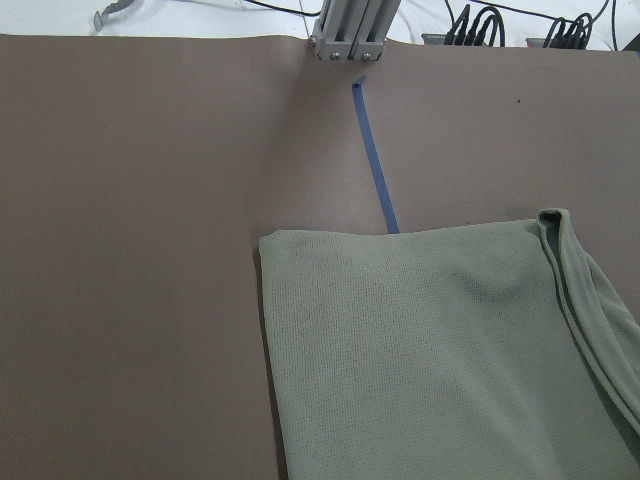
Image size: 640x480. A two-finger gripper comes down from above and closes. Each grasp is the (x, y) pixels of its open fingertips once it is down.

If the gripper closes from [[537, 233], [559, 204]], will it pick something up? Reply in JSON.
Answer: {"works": true}

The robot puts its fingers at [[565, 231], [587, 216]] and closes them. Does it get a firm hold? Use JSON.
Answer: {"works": false, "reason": "finger_hits_object"}

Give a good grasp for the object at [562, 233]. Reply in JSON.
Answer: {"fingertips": [[540, 232], [556, 206]]}

